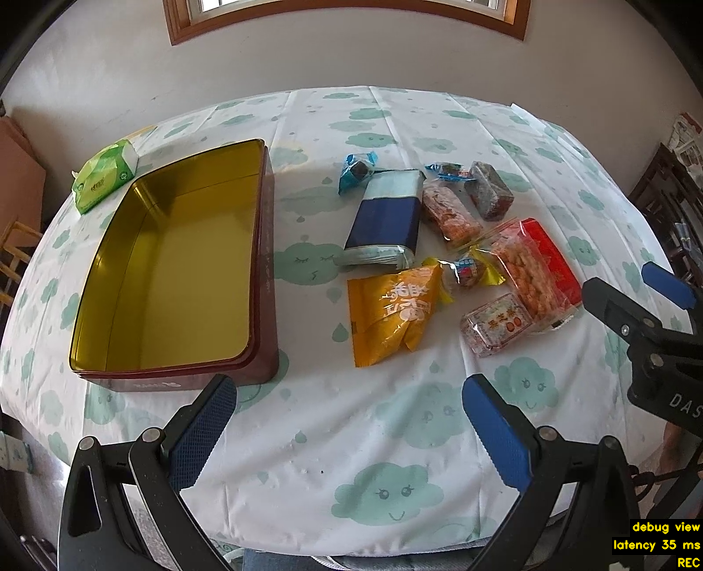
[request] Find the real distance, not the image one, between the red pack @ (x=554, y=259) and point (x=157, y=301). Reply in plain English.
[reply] A straight line from the red pack @ (x=554, y=259) to point (x=157, y=301) would be 38.0 centimetres long.
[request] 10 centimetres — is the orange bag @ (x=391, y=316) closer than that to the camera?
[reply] No
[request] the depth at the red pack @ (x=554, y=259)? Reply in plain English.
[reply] The range from the camera to the red pack @ (x=554, y=259) is 20.7 centimetres.
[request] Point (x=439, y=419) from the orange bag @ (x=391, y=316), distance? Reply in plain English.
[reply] Going straight from point (x=439, y=419) to the orange bag @ (x=391, y=316) covers 7.6 centimetres.
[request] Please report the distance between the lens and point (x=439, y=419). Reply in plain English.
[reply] The camera is separated from point (x=439, y=419) by 15.9 centimetres.
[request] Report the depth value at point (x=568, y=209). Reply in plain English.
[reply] From the viewpoint of this photo, point (x=568, y=209) is 26.8 centimetres away.
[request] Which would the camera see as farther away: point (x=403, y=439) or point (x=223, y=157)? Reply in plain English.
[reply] As for point (x=403, y=439) and point (x=223, y=157), the farther away is point (x=223, y=157).
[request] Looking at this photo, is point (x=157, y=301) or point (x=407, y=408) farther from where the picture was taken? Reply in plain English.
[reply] Of point (x=157, y=301) and point (x=407, y=408), the one sitting further away is point (x=157, y=301).
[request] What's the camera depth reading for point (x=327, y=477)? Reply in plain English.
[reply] The z-distance from the camera to point (x=327, y=477) is 14.2 centimetres.
